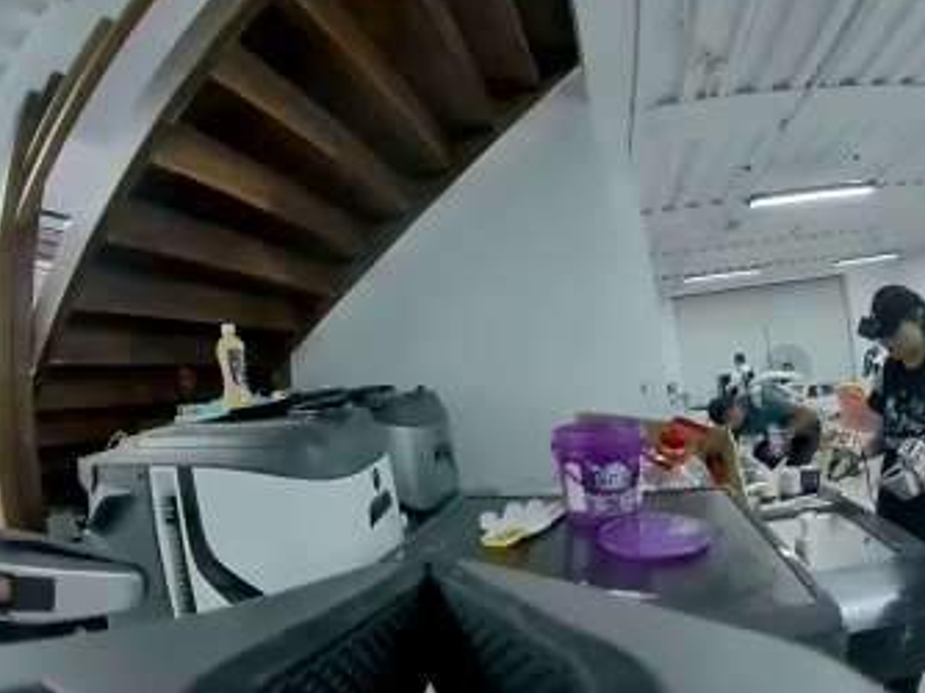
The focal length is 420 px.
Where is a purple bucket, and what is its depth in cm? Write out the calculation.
Pixel: (599, 453)
Opposite edges: (560, 474), (638, 474)
Size in the image = 638 - 560 = 78 px
Real size ≈ 13.1 cm
Distance from the camera = focal length * real size / size in the image = 420 * 13.1 / 78 = 70.5 cm
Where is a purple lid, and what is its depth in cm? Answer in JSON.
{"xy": [635, 539], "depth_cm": 55.9}
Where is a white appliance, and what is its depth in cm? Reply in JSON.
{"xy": [231, 514], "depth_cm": 69.0}
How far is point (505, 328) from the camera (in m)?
1.824
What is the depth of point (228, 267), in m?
1.455
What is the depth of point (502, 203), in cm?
182.7
